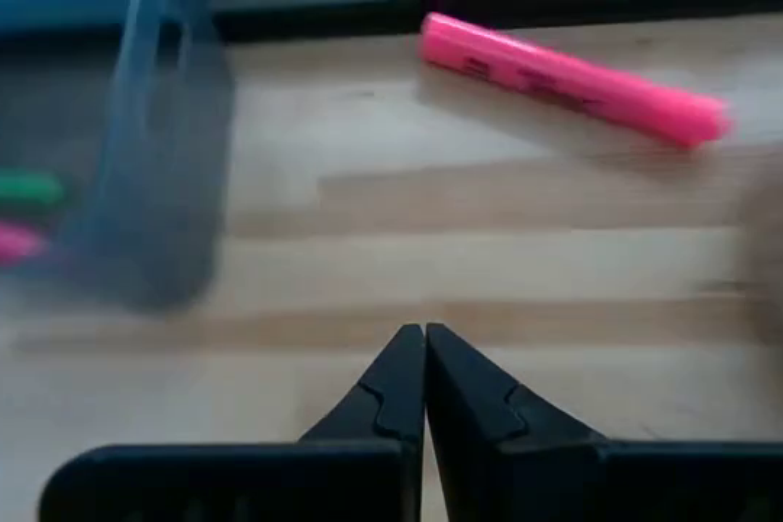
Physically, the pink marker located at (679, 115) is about 0.121 metres in length.
